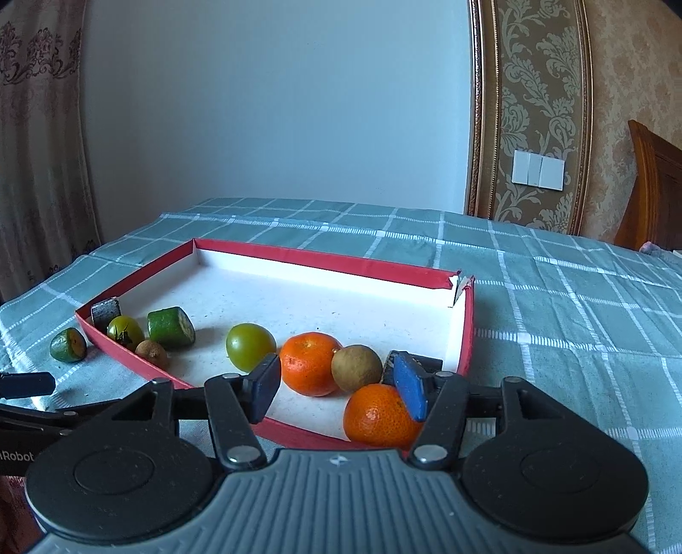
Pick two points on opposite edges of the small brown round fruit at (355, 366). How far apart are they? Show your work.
Actual span ≈ 2.9 cm
Opposite edges: (333, 376), (379, 357)
Span in the image = sqrt((379 - 333)^2 + (376 - 357)^2) = 50 px
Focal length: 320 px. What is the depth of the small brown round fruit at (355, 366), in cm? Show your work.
Depth = focal length * actual span / span in the image = 320 * 2.9 / 50 = 18.6 cm
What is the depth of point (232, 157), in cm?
82.6
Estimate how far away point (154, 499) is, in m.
0.04
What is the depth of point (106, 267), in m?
0.39
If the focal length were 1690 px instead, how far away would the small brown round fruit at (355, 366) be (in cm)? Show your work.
Depth = focal length * actual span / span in the image = 1690 * 2.9 / 50 = 98.0 cm
